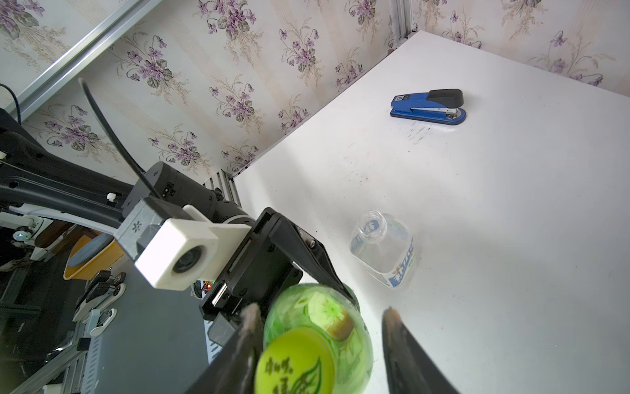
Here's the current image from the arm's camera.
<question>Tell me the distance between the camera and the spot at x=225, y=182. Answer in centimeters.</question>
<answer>~68.9 centimetres</answer>
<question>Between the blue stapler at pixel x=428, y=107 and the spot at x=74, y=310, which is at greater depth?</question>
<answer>the spot at x=74, y=310</answer>
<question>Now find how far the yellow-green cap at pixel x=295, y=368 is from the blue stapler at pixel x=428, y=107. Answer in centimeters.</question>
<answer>~51.6 centimetres</answer>
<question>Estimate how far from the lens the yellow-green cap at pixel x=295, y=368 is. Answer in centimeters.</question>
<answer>~7.7 centimetres</answer>
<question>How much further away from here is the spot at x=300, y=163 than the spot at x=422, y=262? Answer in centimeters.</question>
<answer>~22.9 centimetres</answer>
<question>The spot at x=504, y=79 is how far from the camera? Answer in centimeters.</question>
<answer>~46.6 centimetres</answer>
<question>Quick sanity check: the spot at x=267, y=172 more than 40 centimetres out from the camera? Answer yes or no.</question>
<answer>yes</answer>
